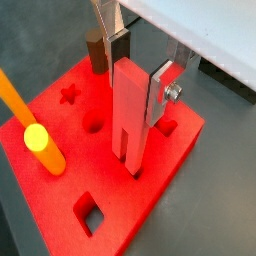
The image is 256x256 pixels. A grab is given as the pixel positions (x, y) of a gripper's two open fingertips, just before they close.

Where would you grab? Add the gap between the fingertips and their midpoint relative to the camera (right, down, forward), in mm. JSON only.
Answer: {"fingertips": [[33, 170], [62, 137]], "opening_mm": 45, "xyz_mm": [-98, 23, 199]}

